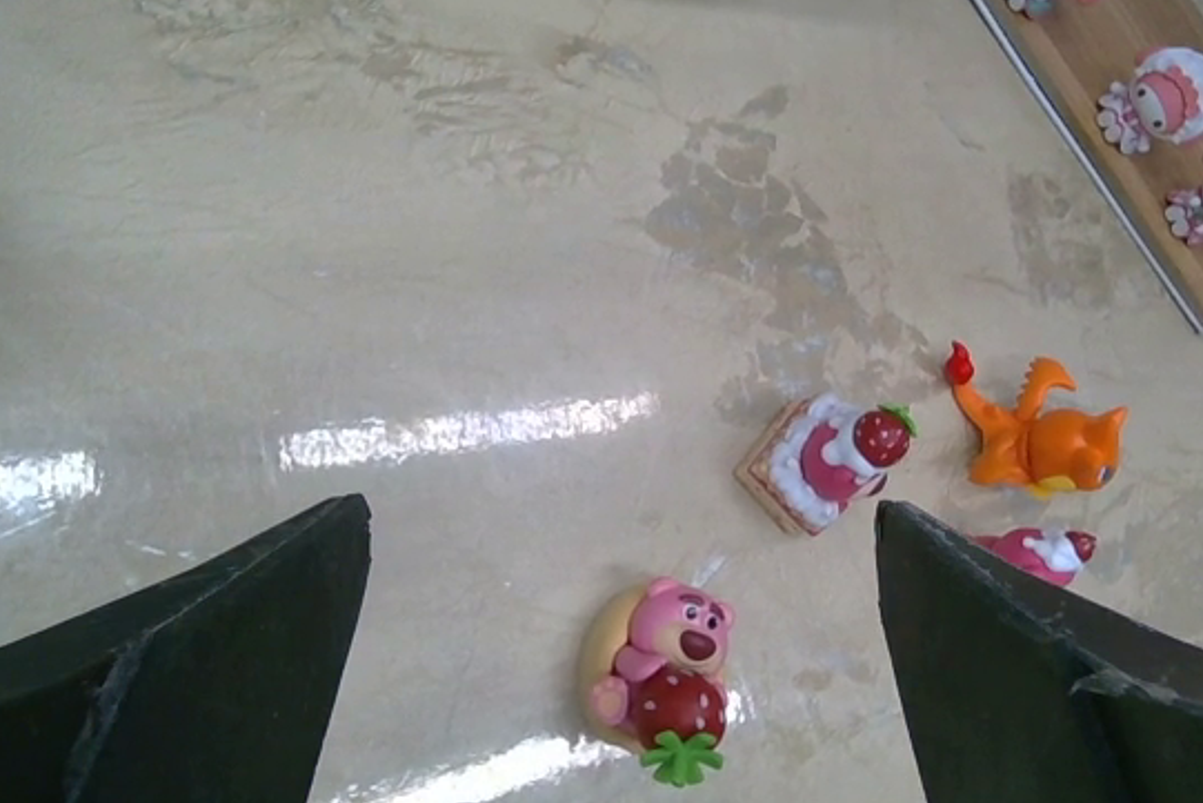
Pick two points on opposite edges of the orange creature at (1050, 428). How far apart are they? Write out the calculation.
True span: about 6.9 cm
Edges: (966, 414), (1120, 441)
Apparent span = sqrt((1120 - 966)^2 + (441 - 414)^2) = 156 px
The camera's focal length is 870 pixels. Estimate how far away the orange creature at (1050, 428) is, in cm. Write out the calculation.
Distance from the camera = focal length * true span / apparent span = 870 * 6.9 / 156 = 38.5 cm
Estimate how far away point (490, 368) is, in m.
0.328
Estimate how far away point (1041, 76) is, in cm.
50.6
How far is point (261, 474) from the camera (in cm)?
28.5
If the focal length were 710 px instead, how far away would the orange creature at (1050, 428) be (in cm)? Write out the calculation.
Distance from the camera = focal length * true span / apparent span = 710 * 6.9 / 156 = 31.4 cm
